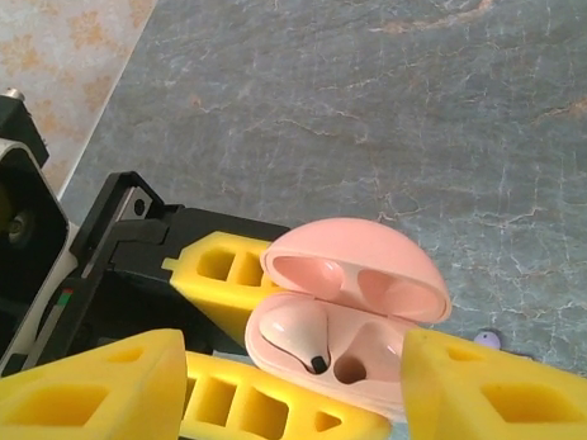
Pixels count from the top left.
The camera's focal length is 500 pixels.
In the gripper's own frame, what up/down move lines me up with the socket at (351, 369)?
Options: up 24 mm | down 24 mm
down 24 mm
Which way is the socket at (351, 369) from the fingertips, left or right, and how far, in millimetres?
Right 14 mm
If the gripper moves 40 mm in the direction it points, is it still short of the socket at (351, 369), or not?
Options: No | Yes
No
